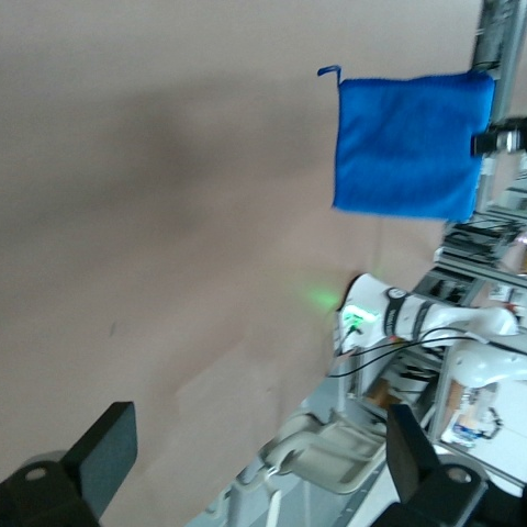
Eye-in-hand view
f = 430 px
* **the towel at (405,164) lateral side vs the fingertips:** right
* **TCP to the towel along tool axis:** 29.7 cm
* **the towel vertical misalignment, end effector frame:** 14.6 cm up
